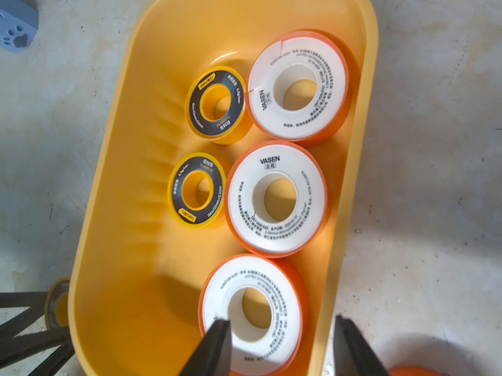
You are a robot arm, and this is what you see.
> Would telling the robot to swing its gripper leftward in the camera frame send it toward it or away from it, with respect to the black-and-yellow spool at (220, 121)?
toward it
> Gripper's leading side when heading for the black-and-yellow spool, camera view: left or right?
left
